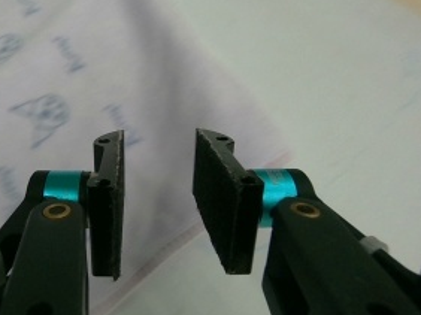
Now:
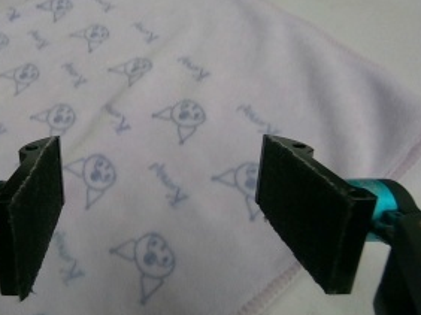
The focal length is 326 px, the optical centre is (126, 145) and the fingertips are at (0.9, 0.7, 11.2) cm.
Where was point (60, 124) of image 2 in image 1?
out of view
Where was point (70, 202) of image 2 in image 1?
out of view
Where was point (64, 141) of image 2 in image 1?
out of view
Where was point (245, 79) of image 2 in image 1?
[120, 76]
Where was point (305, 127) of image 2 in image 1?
[164, 134]
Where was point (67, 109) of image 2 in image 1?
out of view
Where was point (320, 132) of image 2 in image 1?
[174, 140]
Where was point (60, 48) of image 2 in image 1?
out of view
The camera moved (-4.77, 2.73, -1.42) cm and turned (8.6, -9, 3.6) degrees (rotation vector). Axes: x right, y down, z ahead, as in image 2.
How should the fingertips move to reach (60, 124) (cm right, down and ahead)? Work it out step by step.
Same point in image 1: out of view, so can't triangulate
Estimated depth ~ 19.5 cm
Right of the camera = (x - centre x) * depth / focal length = (60 - 126) * 19.5 / 326 = -3.9 cm
Down from the camera = (y - centre y) * depth / focal length = (124 - 145) * 19.5 / 326 = -1.3 cm
From the fingertips = (right, down, depth) - fingertips = (-3.9, -1.3, 19.5) - (0.9, 0.7, 11.2) = (-4.8, -2.0, 8.3) cm
Between the fingers? no
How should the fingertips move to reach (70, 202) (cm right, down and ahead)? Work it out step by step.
Same point in image 1: out of view, so can't triangulate
Estimated depth ~ 16.5 cm
Right of the camera = (x - centre x) * depth / focal length = (70 - 126) * 16.5 / 326 = -2.8 cm
Down from the camera = (y - centre y) * depth / focal length = (202 - 145) * 16.5 / 326 = 2.9 cm
From the fingertips = (right, down, depth) - fingertips = (-2.8, 2.9, 16.5) - (0.9, 0.7, 11.2) = (-3.7, 2.2, 5.3) cm
Between the fingers? no
